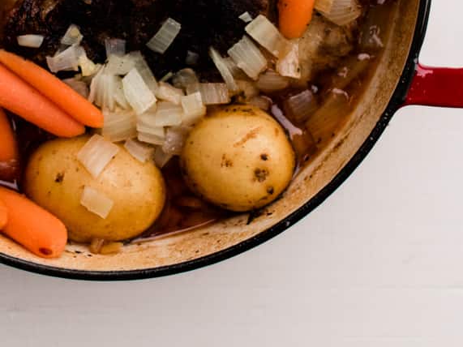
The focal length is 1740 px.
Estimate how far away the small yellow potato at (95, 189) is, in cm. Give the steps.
Edges: (24, 189), (166, 189)
Physical size ≈ 6.0 cm
Size in pixels = 166 − 24 = 142 px
Depth = focal length × physical size ÷ size in pixels = 1740 × 6.0 ÷ 142 = 73.5 cm
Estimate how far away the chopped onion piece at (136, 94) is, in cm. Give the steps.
Edges: (125, 75), (149, 109)
Physical size ≈ 1.8 cm
Size in pixels = √((149 − 125)² + (109 − 75)²) = 42 px
Depth = focal length × physical size ÷ size in pixels = 1740 × 1.8 ÷ 42 = 74.6 cm
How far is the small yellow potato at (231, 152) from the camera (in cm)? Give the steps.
Edges: (181, 158), (294, 158)
Physical size ≈ 4.8 cm
Size in pixels = 294 − 181 = 113 px
Depth = focal length × physical size ÷ size in pixels = 1740 × 4.8 ÷ 113 = 73.9 cm
